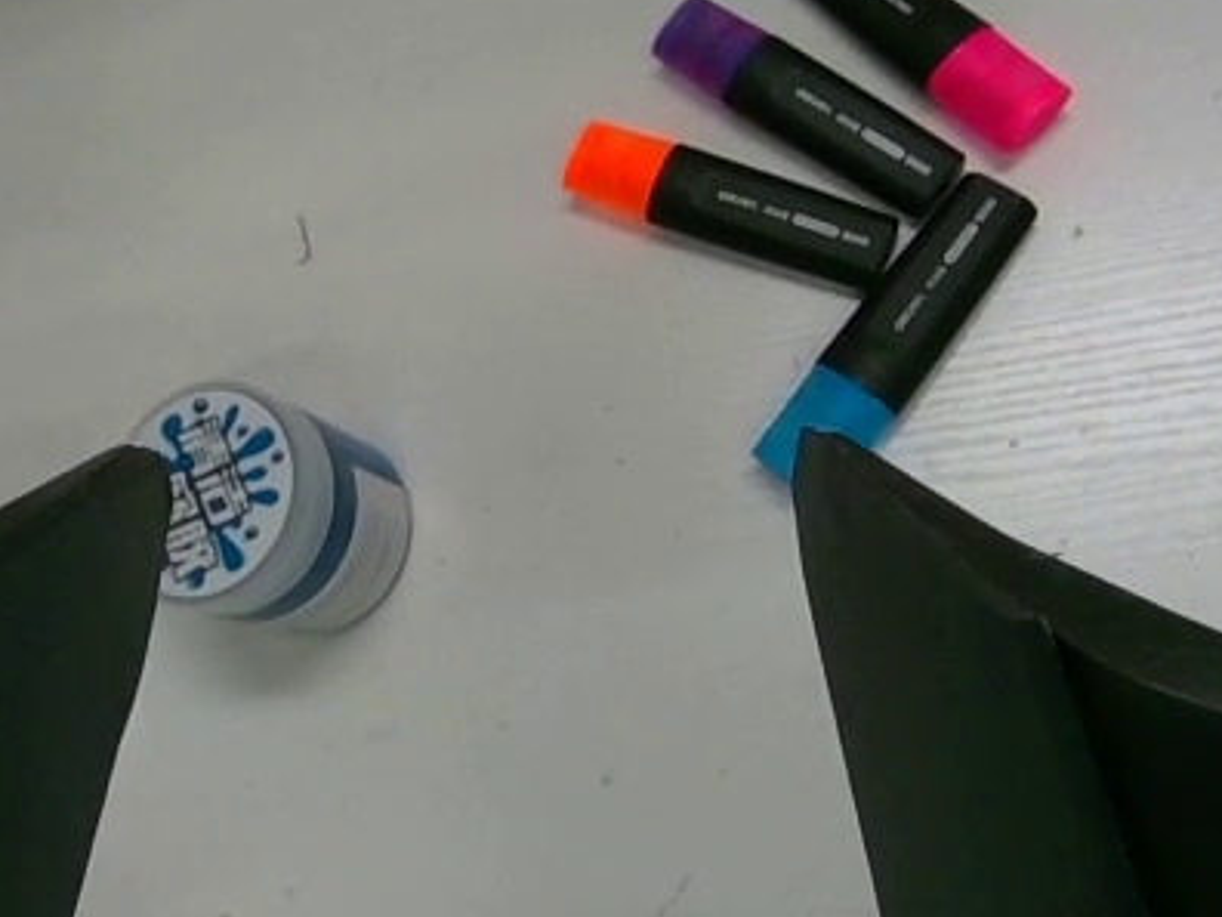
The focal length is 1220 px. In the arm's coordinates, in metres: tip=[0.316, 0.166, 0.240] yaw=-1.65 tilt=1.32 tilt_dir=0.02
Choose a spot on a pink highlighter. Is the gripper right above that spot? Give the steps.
Pink highlighter: pixel (918, 29)
Where the gripper would land: (799, 677)
Gap right in the picture ≈ 0.058 m
Gap up in the picture ≈ 0.182 m
Picture right, in the arm's axes = (cos(yaw), sin(yaw)) = (cos(-1.65), sin(-1.65)) = (-0.079, -0.997)
Picture up, in the arm's axes = (-sin(yaw), cos(yaw)) = (0.997, -0.079)
Move = gap right × picture right + gap up × picture up = 0.058 × (-0.079, -0.997) + 0.182 × (0.997, -0.079) = (0.177, -0.072) m
New position = tip + move = (0.316, 0.166) + (0.177, -0.072) = (0.493, 0.094) m
Distance to move = √(0.177² + (-0.072)²) = 0.191 m
Lined up (within 0.02 m)? 0.191 ≥ 0.02, so no
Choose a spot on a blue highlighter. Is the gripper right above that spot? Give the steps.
Blue highlighter: pixel (896, 338)
Where the gripper would land: (799, 677)
Gap right in the picture ≈ 0.038 m
Gap up in the picture ≈ 0.086 m
Picture right, in the arm's axes = (cos(yaw), sin(yaw)) = (cos(-1.65), sin(-1.65)) = (-0.079, -0.997)
Picture up, in the arm's axes = (-sin(yaw), cos(yaw)) = (0.997, -0.079)
Move = gap right × picture right + gap up × picture up = 0.038 × (-0.079, -0.997) + 0.086 × (0.997, -0.079) = (0.083, -0.045) m
New position = tip + move = (0.316, 0.166) + (0.083, -0.045) = (0.399, 0.121) m
Distance to move = √(0.083² + (-0.045)²) = 0.094 m
Lined up (within 0.02 m)? 0.094 ≥ 0.02, so no
